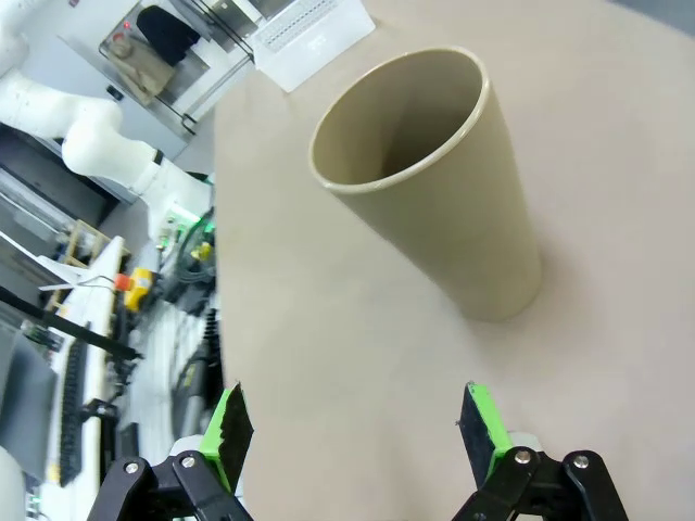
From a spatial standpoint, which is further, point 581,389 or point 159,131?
point 159,131

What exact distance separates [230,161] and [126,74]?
3.38 m

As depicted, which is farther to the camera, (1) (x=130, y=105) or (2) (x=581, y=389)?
(1) (x=130, y=105)

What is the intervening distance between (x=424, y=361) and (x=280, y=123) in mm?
459

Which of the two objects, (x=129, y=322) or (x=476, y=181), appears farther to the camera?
(x=129, y=322)

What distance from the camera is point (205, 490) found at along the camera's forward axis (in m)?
0.08

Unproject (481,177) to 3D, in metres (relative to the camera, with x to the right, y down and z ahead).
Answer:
(0.050, -0.036, 0.144)

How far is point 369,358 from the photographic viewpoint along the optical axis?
0.964 feet

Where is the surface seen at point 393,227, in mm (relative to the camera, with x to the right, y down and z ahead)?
(17, -19, 164)

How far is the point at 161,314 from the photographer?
0.81 metres

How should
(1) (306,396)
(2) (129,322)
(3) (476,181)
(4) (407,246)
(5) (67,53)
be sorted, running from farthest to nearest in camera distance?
(5) (67,53) → (2) (129,322) → (1) (306,396) → (4) (407,246) → (3) (476,181)

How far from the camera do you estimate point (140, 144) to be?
2.435 feet

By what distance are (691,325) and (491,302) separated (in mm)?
131

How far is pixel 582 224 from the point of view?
243mm

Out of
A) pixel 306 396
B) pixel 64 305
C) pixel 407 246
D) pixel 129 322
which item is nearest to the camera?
pixel 407 246

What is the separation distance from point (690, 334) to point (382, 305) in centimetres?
22.5

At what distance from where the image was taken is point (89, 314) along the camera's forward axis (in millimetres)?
941

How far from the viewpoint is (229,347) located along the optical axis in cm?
39.2

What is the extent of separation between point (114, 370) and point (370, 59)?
87.4cm

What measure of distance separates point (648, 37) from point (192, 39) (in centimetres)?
384.8

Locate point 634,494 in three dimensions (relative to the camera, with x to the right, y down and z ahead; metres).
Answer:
(0.154, 0.121, 0.150)

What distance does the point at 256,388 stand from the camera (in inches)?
13.54

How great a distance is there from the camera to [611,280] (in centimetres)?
21.4
